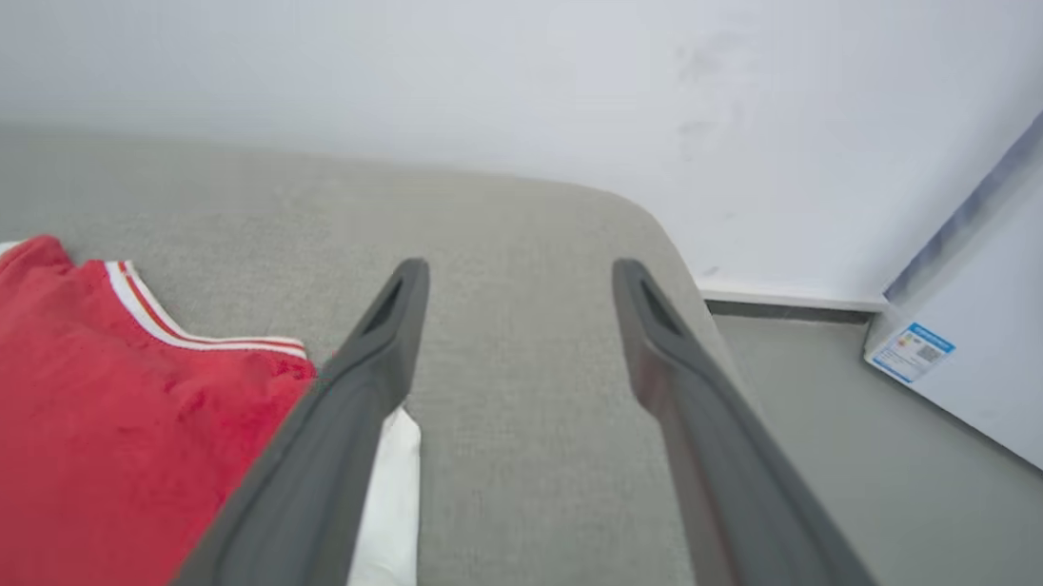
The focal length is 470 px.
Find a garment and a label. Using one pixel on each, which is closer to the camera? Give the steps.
Garment: at (93, 419), depth ~ 21.0 cm
Label: at (918, 349), depth ~ 76.4 cm
Comparison: 21.0 < 76.4
Closer: garment
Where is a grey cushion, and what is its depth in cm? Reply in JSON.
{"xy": [267, 235], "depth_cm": 35.7}
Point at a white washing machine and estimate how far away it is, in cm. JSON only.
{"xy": [994, 338], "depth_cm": 69.0}
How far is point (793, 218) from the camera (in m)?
0.749
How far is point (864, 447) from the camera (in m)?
0.724
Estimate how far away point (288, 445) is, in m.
0.066
